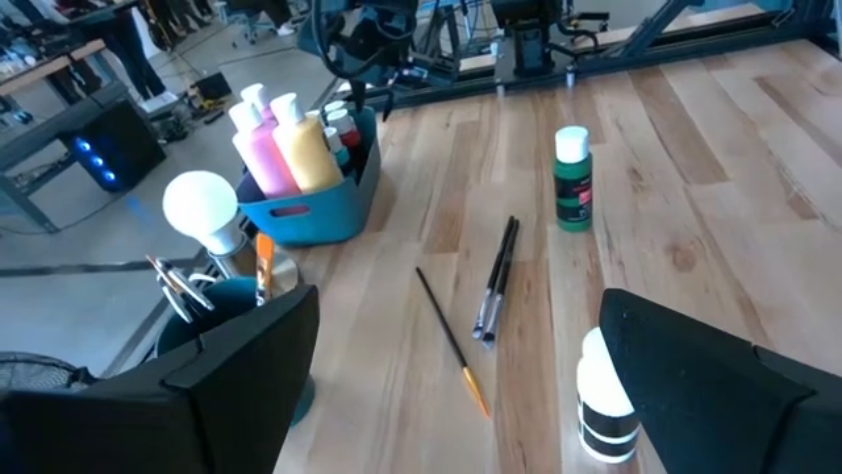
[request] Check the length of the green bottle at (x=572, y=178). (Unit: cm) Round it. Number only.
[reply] 10
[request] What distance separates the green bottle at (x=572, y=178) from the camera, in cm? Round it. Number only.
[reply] 38
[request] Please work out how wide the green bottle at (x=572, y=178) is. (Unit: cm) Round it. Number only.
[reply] 3
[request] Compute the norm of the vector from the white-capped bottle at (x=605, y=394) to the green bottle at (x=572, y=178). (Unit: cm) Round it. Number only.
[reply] 21
